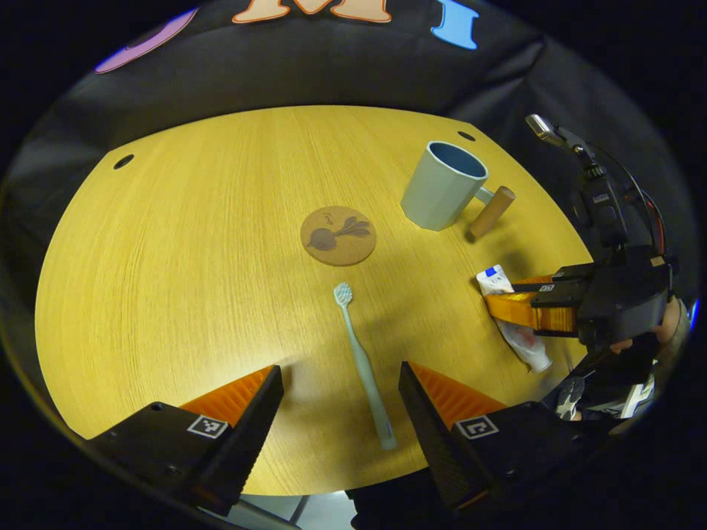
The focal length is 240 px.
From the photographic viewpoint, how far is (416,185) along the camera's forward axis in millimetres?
246

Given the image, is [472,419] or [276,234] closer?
[472,419]

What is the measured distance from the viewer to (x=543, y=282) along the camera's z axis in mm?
188

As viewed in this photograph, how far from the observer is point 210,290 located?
195 mm

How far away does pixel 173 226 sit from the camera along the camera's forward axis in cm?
22.4

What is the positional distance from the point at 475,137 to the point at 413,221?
499mm

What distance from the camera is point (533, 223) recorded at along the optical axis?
1.101 feet

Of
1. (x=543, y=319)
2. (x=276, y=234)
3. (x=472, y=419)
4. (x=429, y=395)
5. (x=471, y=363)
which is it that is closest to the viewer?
(x=472, y=419)

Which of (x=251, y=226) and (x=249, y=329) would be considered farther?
(x=251, y=226)

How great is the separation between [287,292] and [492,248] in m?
0.259

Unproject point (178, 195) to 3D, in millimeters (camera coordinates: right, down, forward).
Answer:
(-238, -111, 251)

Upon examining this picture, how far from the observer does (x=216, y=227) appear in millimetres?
233

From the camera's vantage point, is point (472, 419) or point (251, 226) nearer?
point (472, 419)

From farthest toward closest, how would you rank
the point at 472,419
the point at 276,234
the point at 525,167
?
the point at 525,167
the point at 276,234
the point at 472,419

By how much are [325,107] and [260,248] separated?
48.5 centimetres

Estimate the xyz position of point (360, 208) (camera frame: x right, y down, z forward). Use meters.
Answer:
(0.008, -0.076, 0.275)

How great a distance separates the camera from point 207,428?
5.8 centimetres

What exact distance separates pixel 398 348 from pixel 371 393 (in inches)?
2.02

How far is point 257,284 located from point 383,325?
0.401 ft

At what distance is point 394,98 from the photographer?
1.711 ft

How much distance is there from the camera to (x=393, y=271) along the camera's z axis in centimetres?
23.6

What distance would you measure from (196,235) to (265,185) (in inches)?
4.43

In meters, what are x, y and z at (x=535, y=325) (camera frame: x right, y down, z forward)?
(0.154, 0.056, 0.152)
